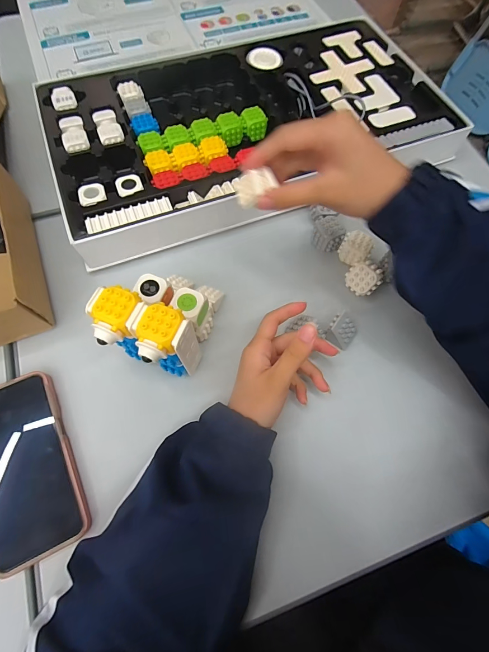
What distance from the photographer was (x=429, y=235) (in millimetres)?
237

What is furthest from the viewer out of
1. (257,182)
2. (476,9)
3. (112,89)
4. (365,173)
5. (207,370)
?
(476,9)

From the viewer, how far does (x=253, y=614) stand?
24.8cm

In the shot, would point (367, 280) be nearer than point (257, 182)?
No

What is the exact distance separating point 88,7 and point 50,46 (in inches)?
5.28

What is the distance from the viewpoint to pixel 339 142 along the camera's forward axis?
0.746 ft

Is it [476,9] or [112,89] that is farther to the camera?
[476,9]

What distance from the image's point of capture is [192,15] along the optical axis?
1.918ft

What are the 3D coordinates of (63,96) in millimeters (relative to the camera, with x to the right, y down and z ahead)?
(-248, -315, 427)

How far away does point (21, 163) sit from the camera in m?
0.451

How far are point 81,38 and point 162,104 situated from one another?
229mm

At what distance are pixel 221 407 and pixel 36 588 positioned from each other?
22.2 centimetres

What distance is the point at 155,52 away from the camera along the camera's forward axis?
542mm

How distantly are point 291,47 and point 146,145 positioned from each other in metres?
0.293

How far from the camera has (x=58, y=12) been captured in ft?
1.903

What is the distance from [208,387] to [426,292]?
0.220m

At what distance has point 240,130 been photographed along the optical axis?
0.438 metres

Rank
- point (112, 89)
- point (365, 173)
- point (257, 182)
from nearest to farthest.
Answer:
point (365, 173) → point (257, 182) → point (112, 89)

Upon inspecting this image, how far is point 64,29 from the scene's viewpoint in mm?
556

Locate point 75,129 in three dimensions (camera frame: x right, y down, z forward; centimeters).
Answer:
(-22.0, -25.6, 40.6)

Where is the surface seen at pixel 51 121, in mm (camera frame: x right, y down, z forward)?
(-254, -270, 409)

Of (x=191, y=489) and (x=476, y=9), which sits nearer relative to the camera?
(x=191, y=489)

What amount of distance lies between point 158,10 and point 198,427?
0.752m
